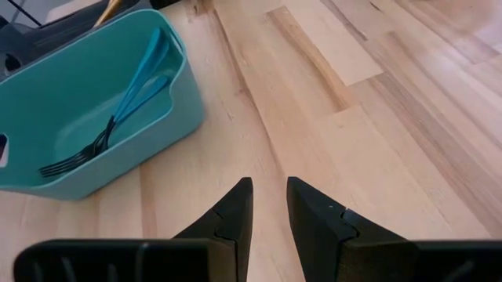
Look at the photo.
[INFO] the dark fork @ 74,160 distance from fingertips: 26.8 cm
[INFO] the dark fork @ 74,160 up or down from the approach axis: down
